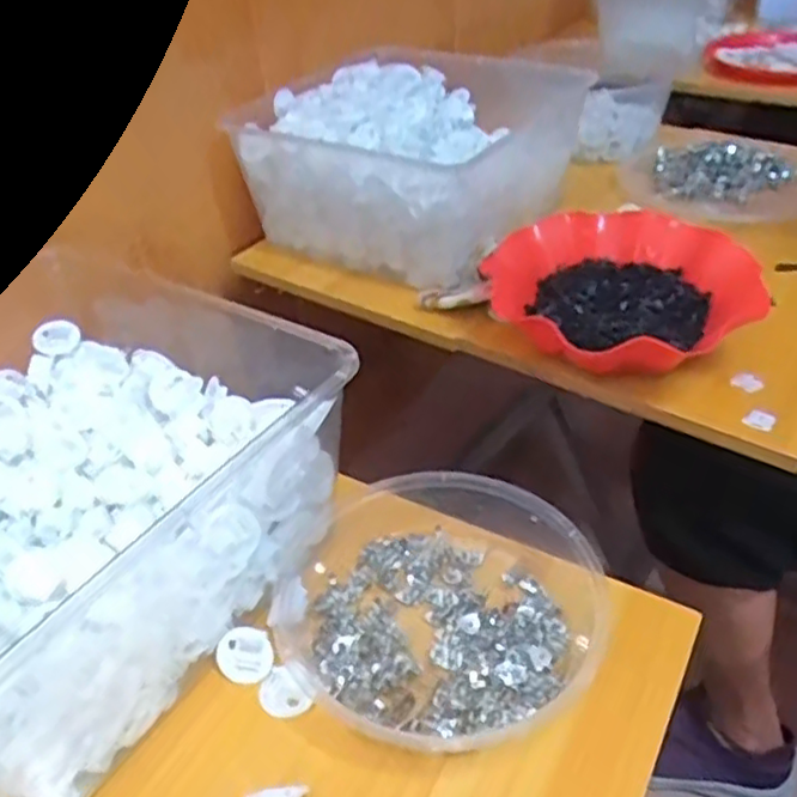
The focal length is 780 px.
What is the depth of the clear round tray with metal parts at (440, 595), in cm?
46.4
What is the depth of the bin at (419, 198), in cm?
84.6
